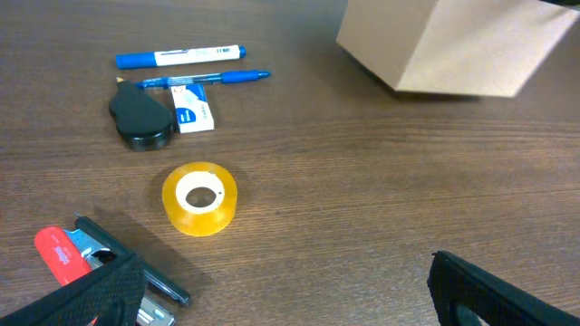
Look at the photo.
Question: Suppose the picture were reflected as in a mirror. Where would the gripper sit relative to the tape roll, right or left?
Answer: left

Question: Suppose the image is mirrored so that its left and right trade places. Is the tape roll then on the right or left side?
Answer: right

